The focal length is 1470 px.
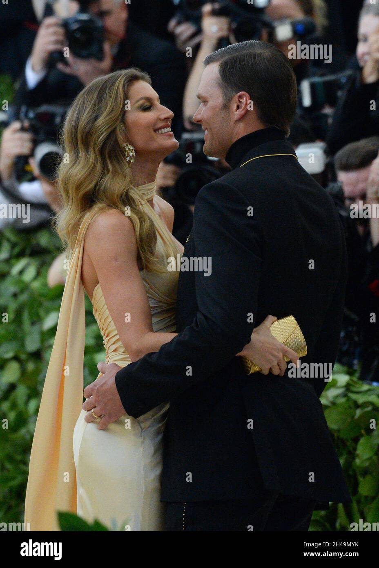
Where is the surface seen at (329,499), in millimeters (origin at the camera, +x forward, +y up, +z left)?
(3377, -493, -320)

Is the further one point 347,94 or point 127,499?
point 347,94

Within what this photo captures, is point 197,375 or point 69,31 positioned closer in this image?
point 197,375

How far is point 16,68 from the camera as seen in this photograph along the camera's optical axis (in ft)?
27.5

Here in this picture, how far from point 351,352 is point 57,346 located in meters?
2.51

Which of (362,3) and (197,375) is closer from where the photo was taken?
(197,375)

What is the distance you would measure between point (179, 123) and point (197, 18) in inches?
21.0

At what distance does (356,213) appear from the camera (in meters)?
6.18

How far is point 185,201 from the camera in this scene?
684 centimetres

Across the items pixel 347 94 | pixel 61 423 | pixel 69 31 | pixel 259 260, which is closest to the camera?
pixel 259 260

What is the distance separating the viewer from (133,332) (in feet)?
11.8

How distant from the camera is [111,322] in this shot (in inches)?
151

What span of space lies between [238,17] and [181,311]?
12.3 feet

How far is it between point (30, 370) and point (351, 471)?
2111 mm

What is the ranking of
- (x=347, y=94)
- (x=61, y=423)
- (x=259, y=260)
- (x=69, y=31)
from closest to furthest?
1. (x=259, y=260)
2. (x=61, y=423)
3. (x=347, y=94)
4. (x=69, y=31)

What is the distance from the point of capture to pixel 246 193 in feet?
10.8

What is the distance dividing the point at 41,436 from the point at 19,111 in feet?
14.4

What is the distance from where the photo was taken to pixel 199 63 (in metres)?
7.19

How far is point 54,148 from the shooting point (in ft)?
25.3

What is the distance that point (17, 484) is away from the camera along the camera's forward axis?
6.85m

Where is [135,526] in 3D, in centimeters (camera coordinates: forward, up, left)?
(356, -58, 13)

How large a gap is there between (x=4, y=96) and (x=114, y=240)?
4900 mm

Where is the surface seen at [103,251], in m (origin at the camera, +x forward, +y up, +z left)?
(3.66, 0.08, 0.21)
